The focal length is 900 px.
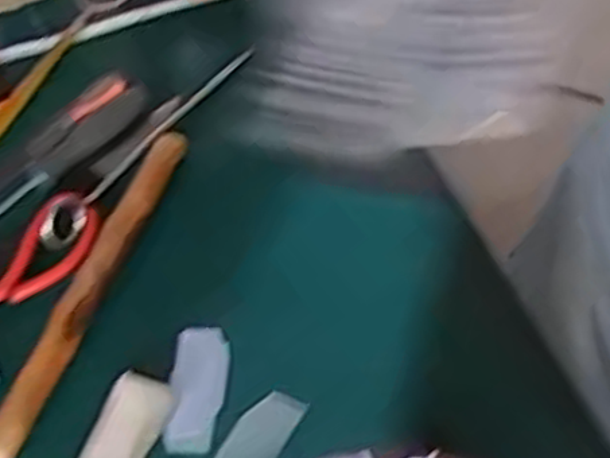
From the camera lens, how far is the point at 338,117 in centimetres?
26.5

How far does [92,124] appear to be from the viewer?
2.124 feet

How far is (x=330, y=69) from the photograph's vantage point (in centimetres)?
25.8

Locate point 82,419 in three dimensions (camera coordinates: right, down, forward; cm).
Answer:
(-12.4, 10.7, 51.1)

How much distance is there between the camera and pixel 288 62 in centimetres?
25.5

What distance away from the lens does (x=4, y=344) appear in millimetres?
542

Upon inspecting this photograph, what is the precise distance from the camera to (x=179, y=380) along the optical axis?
521 millimetres

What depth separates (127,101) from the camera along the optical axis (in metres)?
0.66

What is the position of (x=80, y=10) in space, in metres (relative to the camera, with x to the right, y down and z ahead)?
(-0.180, -0.176, 0.738)

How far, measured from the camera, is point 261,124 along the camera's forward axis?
0.26m

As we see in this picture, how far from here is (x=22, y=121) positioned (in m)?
0.67

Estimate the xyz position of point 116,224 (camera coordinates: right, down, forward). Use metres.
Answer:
(-0.119, -0.003, 0.582)
